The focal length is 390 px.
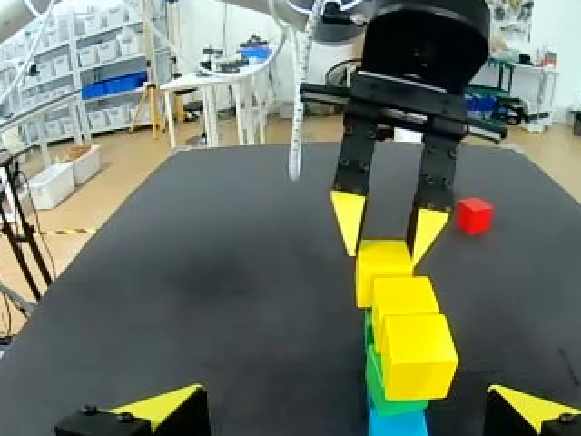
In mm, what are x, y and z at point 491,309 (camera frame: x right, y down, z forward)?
(169, 77, 288)

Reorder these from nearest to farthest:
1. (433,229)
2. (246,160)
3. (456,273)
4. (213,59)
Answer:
(433,229) < (456,273) < (246,160) < (213,59)

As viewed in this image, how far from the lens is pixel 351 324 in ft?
0.962

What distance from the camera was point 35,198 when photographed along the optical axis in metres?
2.513

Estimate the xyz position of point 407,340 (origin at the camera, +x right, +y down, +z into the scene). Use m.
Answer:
(0.051, 0.054, 0.158)

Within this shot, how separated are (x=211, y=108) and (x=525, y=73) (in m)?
3.553

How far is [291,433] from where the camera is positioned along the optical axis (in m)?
0.210

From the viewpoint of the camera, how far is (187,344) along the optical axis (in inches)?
11.31

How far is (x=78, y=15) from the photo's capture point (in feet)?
12.118

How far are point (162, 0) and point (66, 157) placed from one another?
2.051m

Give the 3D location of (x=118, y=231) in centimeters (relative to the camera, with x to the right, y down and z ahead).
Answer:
(-22.6, 1.3, 46.9)

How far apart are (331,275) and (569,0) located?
17.210 ft

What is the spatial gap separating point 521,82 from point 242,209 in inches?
180.35

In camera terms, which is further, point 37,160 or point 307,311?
point 37,160

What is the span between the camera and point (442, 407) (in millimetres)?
211

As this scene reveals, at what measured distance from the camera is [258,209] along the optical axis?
48.2 cm

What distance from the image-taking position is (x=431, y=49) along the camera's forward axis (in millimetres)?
185

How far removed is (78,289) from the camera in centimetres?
36.4

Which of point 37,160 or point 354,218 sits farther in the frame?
point 37,160

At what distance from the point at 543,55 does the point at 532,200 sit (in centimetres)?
468.2

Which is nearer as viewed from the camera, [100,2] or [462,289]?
[462,289]

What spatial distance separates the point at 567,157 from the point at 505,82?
1348 millimetres

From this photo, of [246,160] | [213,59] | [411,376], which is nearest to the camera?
[411,376]
